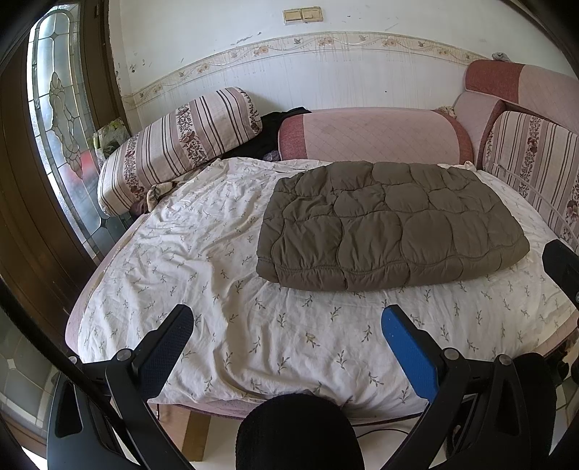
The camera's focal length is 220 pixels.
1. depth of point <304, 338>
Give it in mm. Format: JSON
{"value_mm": 284}
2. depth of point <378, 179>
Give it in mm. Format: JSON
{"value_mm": 421}
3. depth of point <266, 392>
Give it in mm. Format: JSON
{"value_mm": 225}
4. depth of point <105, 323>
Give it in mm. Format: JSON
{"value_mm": 314}
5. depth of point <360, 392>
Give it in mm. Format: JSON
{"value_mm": 211}
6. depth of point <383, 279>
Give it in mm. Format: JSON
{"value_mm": 298}
